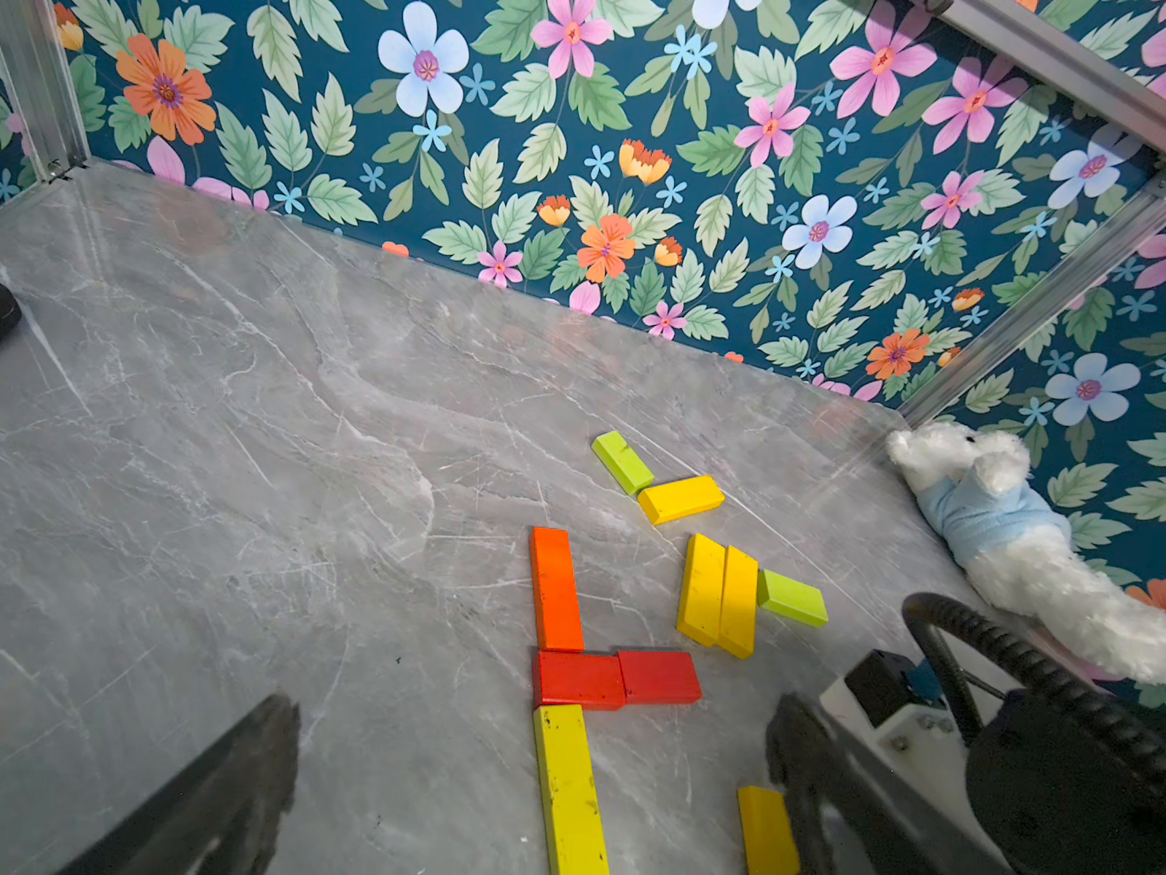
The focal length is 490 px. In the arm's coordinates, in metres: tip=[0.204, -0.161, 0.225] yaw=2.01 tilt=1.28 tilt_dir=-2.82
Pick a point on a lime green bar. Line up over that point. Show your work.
Lime green bar: pixel (619, 457)
Going straight down, the gripper lands at: (384, 871)
Error right in the picture ≈ 0.153 m
Error up in the picture ≈ 0.293 m
Picture right, in the arm's axes = (cos(yaw), sin(yaw)) = (cos(2.01), sin(2.01)) = (-0.425, 0.905)
Picture up, in the arm's axes = (-sin(yaw), cos(yaw)) = (-0.905, -0.425)
Move = error right × picture right + error up × picture up = 0.153 × (-0.425, 0.905) + 0.293 × (-0.905, -0.425) = (-0.330, 0.014) m
New position = tip + move = (0.204, -0.161) + (-0.330, 0.014) = (-0.126, -0.147) m
Length of the move = √((-0.330)² + 0.014²) = 0.330 m
Lined up to begin with (within 0.02 m)? 0.330 ≥ 0.02, so no
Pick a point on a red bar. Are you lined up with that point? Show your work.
Red bar: pixel (658, 672)
Going straight down, the gripper lands at: (384, 871)
Error right in the picture ≈ 0.161 m
Error up in the picture ≈ 0.105 m
Picture right, in the arm's axes = (cos(yaw), sin(yaw)) = (cos(2.01), sin(2.01)) = (-0.425, 0.905)
Picture up, in the arm's axes = (-sin(yaw), cos(yaw)) = (-0.905, -0.425)
Move = error right × picture right + error up × picture up = 0.161 × (-0.425, 0.905) + 0.105 × (-0.905, -0.425) = (-0.163, 0.101) m
New position = tip + move = (0.204, -0.161) + (-0.163, 0.101) = (0.041, -0.060) m
Length of the move = √((-0.163)² + 0.101²) = 0.192 m
Lined up (within 0.02 m)? 0.192 ≥ 0.02, so no
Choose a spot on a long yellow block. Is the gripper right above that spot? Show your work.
Long yellow block: pixel (561, 733)
Going straight down, the gripper lands at: (384, 871)
Error right in the picture ≈ 0.088 m
Error up in the picture ≈ 0.062 m
Picture right, in the arm's axes = (cos(yaw), sin(yaw)) = (cos(2.01), sin(2.01)) = (-0.425, 0.905)
Picture up, in the arm's axes = (-sin(yaw), cos(yaw)) = (-0.905, -0.425)
Move = error right × picture right + error up × picture up = 0.088 × (-0.425, 0.905) + 0.062 × (-0.905, -0.425) = (-0.094, 0.053) m
New position = tip + move = (0.204, -0.161) + (-0.094, 0.053) = (0.110, -0.108) m
Length of the move = √((-0.094)² + 0.053²) = 0.108 m
Lined up (within 0.02 m)? 0.108 ≥ 0.02, so no
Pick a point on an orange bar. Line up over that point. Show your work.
Orange bar: pixel (551, 563)
Going straight down, the gripper lands at: (384, 871)
Error right in the picture ≈ 0.081 m
Error up in the picture ≈ 0.168 m
Picture right, in the arm's axes = (cos(yaw), sin(yaw)) = (cos(2.01), sin(2.01)) = (-0.425, 0.905)
Picture up, in the arm's axes = (-sin(yaw), cos(yaw)) = (-0.905, -0.425)
Move = error right × picture right + error up × picture up = 0.081 × (-0.425, 0.905) + 0.168 × (-0.905, -0.425) = (-0.186, 0.002) m
New position = tip + move = (0.204, -0.161) + (-0.186, 0.002) = (0.018, -0.159) m
Length of the move = √((-0.186)² + 0.002²) = 0.186 m
Lined up to begin with (within 0.02 m)? 0.186 ≥ 0.02, so no
